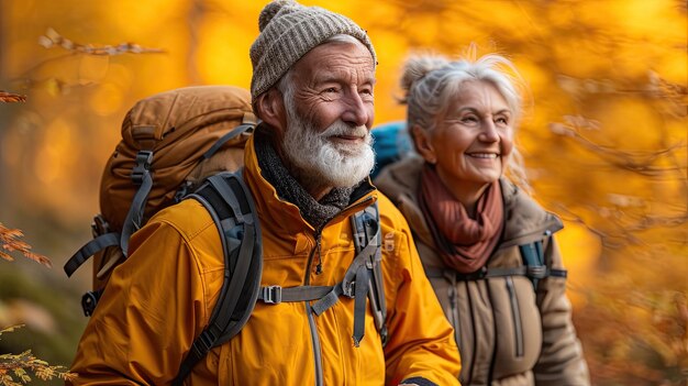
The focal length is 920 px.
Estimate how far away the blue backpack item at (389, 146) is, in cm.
463.7
